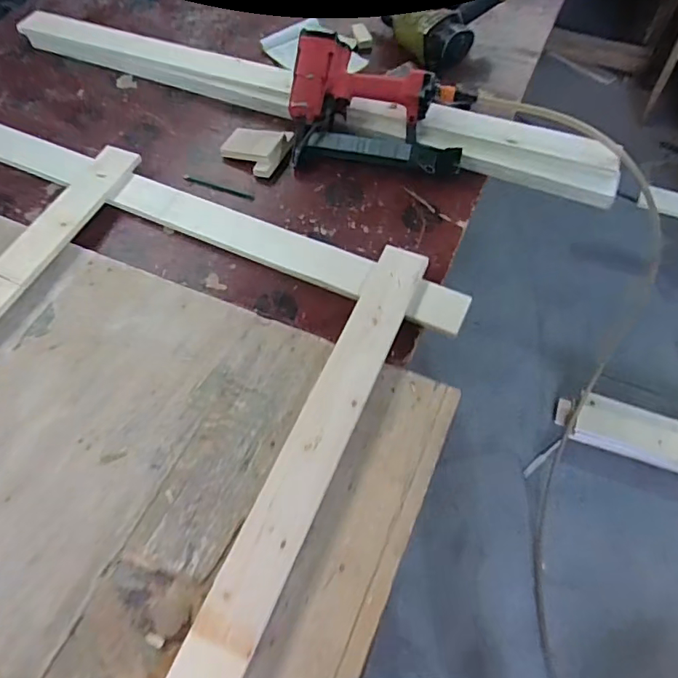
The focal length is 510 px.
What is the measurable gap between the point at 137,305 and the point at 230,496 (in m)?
0.338

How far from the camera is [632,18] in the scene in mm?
1854

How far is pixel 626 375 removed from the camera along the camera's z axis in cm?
147.2

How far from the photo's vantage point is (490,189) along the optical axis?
156.3 cm

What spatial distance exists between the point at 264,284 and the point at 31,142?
0.564 meters

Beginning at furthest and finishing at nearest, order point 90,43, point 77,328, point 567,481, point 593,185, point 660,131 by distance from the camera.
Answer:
1. point 660,131
2. point 567,481
3. point 90,43
4. point 593,185
5. point 77,328

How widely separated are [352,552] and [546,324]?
1.161m

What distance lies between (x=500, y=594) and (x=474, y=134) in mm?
954

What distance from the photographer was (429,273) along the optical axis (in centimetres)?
81.2

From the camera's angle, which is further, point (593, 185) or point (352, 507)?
point (593, 185)

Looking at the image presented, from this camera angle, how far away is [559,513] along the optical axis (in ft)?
4.033

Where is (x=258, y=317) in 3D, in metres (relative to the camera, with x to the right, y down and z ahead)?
(-0.122, -0.033, 0.781)

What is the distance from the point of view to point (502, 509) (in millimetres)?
1225

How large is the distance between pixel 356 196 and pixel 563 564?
3.105 ft

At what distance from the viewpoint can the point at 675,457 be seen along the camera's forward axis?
1.249 metres

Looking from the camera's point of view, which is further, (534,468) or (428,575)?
(534,468)

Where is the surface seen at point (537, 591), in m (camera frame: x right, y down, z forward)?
(0.440, 0.561, 1.147)

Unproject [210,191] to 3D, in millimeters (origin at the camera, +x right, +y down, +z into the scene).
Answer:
(-230, -264, 918)

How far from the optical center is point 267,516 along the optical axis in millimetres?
603

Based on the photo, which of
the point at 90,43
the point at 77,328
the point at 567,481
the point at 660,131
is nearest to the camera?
the point at 77,328

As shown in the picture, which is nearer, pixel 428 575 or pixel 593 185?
pixel 593 185

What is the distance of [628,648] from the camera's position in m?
1.112

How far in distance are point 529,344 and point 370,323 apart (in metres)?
0.913
